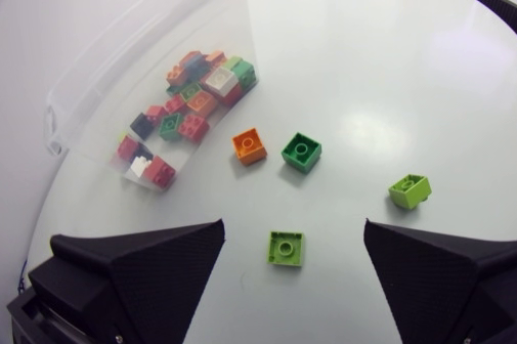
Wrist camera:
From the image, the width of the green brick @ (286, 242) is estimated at 0.033 m.
